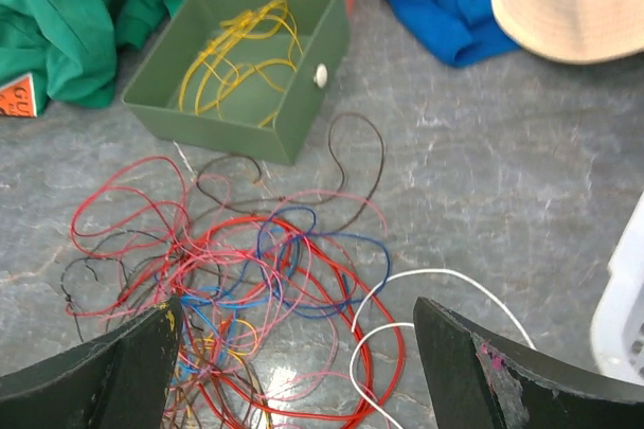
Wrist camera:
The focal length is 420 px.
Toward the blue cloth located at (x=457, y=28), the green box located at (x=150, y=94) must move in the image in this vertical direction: up.
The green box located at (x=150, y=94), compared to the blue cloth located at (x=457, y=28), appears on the left side in the image.
